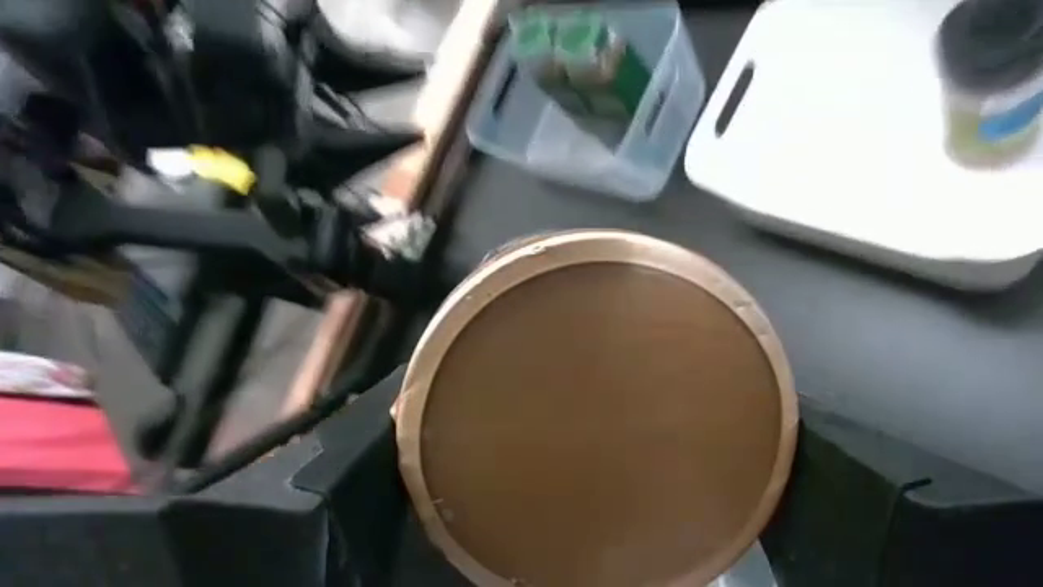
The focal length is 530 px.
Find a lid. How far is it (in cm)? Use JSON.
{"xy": [595, 416], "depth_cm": 8.1}
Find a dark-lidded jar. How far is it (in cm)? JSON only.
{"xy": [990, 33], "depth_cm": 23.6}
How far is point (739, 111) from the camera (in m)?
0.38
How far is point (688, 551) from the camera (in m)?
0.08
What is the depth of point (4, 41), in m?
0.26
